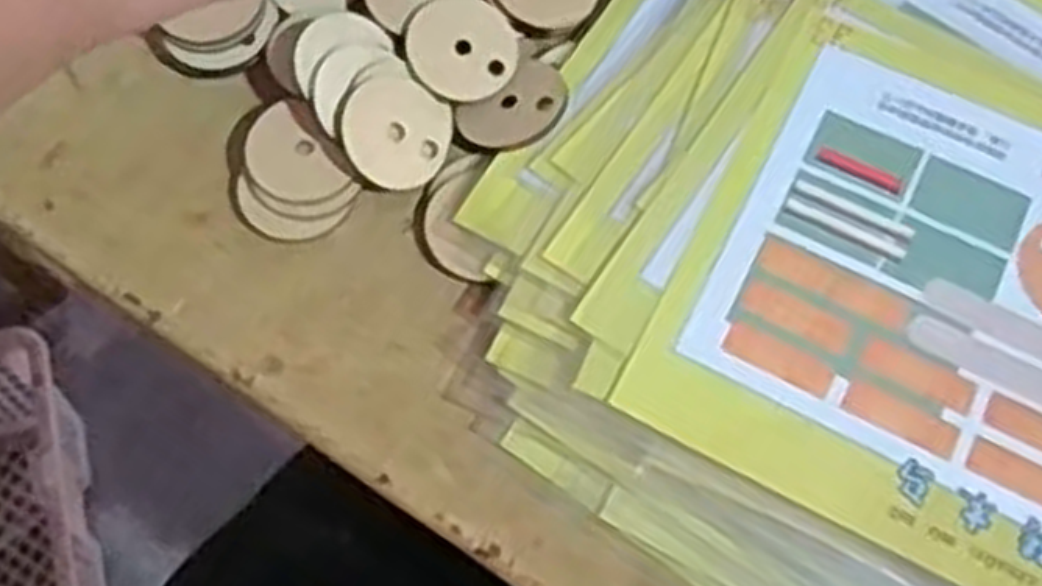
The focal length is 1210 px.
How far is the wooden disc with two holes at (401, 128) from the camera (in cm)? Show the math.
Edges: (348, 96), (438, 171)
Actual size ≈ 3.5 cm
Apparent size = √((438 - 348)² + (171 - 96)²) = 117 px
Distance = focal length · actual size / apparent size = 1210 · 3.5 / 117 = 36.2 cm
